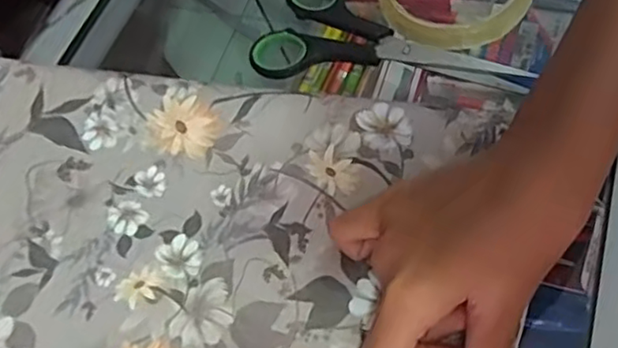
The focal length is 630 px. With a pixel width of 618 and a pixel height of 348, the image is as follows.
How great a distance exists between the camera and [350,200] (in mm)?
297

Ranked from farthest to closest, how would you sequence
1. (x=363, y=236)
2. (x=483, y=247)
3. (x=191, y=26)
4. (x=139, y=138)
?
(x=191, y=26) → (x=139, y=138) → (x=363, y=236) → (x=483, y=247)

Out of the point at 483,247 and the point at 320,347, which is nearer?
the point at 483,247

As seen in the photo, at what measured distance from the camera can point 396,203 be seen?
0.263 meters

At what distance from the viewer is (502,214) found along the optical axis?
0.234 m

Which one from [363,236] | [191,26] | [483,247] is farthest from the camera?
[191,26]

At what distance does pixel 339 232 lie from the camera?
27.9 centimetres

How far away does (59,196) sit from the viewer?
0.299m

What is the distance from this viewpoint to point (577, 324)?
1.463 ft

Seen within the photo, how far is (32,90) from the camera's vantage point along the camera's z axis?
31.0 centimetres

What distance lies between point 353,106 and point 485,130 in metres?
0.067

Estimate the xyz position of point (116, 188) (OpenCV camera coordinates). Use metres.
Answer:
(-0.083, 0.006, 0.301)

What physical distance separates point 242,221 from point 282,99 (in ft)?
0.196

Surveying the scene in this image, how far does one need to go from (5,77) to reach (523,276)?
24.6 centimetres

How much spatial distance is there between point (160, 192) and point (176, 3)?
160.0 centimetres

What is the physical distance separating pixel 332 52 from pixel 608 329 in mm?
200

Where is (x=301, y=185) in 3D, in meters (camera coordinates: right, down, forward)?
(-0.002, 0.005, 0.299)

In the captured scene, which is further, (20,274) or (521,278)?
(20,274)

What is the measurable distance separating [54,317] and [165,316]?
0.138 feet

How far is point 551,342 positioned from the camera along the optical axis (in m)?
0.446

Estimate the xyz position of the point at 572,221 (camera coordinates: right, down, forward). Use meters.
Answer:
(0.103, 0.019, 0.233)

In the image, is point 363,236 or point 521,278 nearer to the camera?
point 521,278

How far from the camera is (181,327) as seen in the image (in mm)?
281
